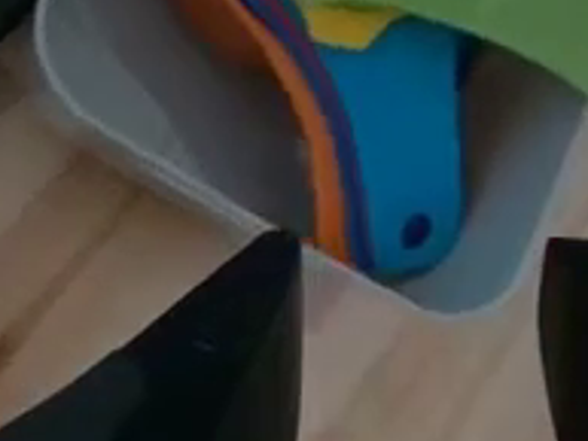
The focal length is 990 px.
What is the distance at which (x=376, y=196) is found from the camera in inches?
9.55

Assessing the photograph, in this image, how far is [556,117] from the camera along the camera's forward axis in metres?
0.260

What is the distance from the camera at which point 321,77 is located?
0.783ft

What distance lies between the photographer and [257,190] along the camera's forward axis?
289 mm

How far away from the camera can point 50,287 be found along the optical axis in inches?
11.79

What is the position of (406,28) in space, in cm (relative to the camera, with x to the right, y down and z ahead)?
(2.9, -4.9, 24.5)

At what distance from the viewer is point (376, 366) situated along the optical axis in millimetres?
323

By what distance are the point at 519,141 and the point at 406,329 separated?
0.088m

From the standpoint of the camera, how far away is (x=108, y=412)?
2.67 inches

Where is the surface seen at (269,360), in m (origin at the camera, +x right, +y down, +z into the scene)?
(-0.002, 0.011, 0.080)

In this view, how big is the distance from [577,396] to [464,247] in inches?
6.39

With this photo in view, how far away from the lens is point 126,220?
308mm

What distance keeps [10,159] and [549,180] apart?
15.9cm

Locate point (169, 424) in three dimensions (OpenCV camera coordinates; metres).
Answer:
(-0.008, 0.013, 0.066)

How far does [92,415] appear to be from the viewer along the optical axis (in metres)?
0.068
